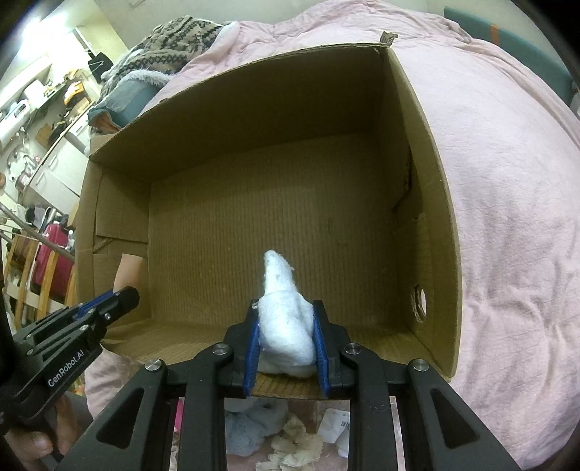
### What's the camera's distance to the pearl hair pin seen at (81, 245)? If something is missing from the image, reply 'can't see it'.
can't see it

### how far away is the spot at pixel (218, 376) from the spot at pixel (338, 366)
I get 0.042 meters.

### Where in the image do you see a white fluffy wad, and how far from the camera (in m)? If something is missing from the image, reply 'can't see it'.
(281, 290), 0.113 meters

### What's the camera depth reading for the spot at pixel (191, 200)?
It's 0.228 meters away.

